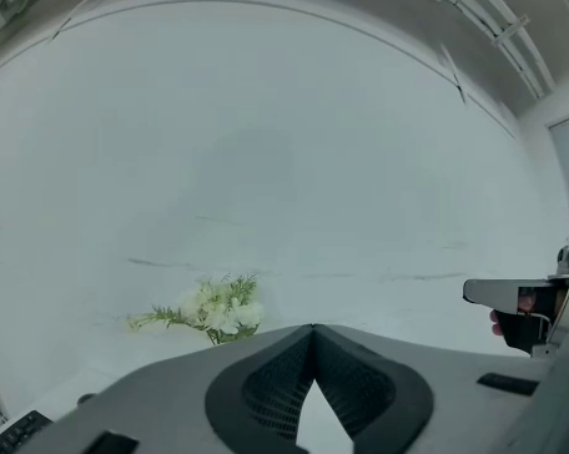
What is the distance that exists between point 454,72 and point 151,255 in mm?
2097

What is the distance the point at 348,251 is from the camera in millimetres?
510

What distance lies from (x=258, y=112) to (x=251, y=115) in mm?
25

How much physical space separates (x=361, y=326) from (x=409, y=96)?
3.326 feet

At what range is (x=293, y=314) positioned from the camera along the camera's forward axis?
0.463 meters

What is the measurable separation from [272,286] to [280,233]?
0.136 meters

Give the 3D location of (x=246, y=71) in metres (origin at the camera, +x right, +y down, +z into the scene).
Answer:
(-0.154, -0.544, 0.561)

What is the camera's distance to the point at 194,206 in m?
0.475

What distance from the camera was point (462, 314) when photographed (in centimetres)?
53.7

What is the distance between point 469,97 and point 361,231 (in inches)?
59.46

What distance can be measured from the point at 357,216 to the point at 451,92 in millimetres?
1197

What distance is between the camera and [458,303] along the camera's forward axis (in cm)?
54.1

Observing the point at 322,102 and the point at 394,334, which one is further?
the point at 322,102

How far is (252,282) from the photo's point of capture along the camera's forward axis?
0.465 metres

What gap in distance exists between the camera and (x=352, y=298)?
0.490 metres

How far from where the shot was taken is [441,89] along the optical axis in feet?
2.434

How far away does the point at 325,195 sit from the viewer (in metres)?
0.526

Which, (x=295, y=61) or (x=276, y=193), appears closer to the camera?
(x=276, y=193)

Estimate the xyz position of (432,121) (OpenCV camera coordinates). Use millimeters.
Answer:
(692, -523, 664)

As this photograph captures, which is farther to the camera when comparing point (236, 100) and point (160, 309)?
point (236, 100)

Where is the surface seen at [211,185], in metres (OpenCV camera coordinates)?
(-0.194, -0.109, 0.489)
